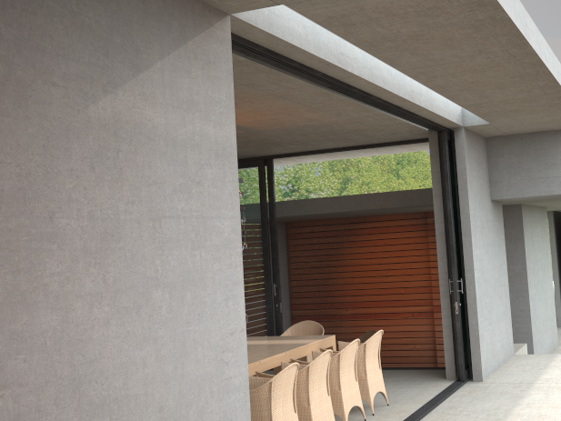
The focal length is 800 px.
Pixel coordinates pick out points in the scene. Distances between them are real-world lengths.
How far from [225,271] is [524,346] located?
31.6 ft

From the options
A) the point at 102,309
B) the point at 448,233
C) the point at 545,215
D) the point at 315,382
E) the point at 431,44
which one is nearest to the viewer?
the point at 102,309

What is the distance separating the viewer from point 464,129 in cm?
1031

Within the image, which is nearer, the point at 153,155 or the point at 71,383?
the point at 71,383

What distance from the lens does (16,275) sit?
319 centimetres

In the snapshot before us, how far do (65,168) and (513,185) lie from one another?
8.98 metres

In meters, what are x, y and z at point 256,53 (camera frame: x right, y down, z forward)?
(-0.17, -1.12, 5.68)

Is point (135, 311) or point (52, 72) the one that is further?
point (135, 311)

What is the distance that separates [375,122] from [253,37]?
4.30 metres

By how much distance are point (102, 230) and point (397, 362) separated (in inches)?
486

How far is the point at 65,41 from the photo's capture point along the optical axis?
138 inches

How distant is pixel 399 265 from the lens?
15.3 meters

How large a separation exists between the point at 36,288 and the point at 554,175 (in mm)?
9241

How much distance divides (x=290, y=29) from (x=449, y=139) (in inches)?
207

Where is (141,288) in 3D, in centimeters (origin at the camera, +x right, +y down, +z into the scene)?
(-65, 36, 388)

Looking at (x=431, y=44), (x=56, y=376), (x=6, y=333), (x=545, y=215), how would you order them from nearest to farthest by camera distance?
(x=6, y=333), (x=56, y=376), (x=431, y=44), (x=545, y=215)

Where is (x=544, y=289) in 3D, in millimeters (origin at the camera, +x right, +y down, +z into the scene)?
(5204, 1568, 15579)

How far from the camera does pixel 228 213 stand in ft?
15.3

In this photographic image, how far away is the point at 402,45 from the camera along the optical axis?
5800 millimetres

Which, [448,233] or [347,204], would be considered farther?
[347,204]

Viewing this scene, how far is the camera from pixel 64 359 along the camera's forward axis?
3389 millimetres

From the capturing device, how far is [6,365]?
3.12 meters

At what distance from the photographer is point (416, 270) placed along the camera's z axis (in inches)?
596
